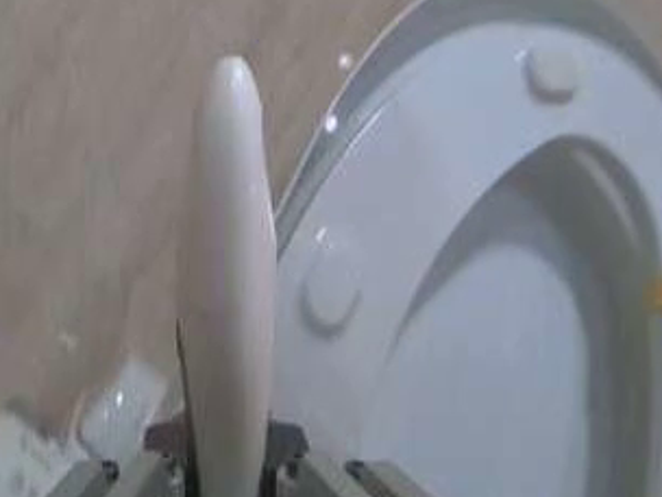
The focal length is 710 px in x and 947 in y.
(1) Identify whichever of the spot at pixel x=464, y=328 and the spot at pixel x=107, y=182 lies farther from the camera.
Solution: The spot at pixel x=107, y=182 is deeper.
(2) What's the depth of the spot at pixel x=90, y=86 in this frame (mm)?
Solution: 693 mm.
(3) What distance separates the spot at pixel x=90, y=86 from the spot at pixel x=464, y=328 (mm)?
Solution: Looks like 411 mm.
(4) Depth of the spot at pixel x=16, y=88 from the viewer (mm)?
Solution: I'd estimate 672 mm.
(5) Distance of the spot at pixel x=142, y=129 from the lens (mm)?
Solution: 713 mm, roughly.
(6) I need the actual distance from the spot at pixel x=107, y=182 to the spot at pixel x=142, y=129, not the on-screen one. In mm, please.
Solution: Around 58 mm.
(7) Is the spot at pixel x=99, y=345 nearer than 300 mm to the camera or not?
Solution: no
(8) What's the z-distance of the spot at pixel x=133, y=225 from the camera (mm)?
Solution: Its depth is about 742 mm.
